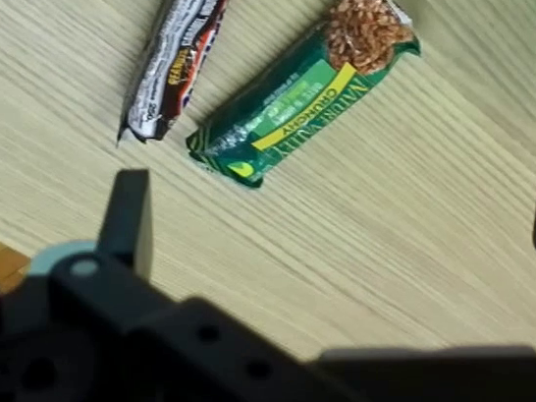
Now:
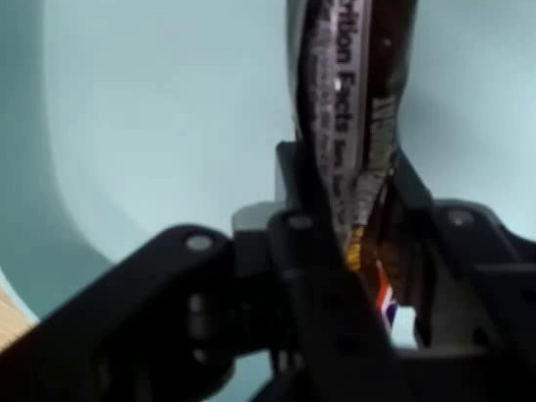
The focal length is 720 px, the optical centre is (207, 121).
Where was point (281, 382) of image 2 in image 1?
on the gripper
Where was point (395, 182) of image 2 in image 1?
on the gripper
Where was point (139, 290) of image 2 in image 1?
on the gripper
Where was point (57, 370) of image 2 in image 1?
on the gripper
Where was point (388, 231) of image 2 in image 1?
on the gripper
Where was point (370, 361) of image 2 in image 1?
on the gripper
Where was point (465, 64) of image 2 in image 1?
out of view
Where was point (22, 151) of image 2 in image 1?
out of view
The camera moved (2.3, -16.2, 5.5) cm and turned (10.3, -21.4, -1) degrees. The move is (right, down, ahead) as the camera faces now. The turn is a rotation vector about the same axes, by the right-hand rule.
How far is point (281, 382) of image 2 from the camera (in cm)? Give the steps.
In image 1: it moves with the camera, so can't triangulate
Depth by eye ≈ 9.2 cm
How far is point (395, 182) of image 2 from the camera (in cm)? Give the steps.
In image 1: it moves with the camera, so can't triangulate
Depth by eye ≈ 15.2 cm
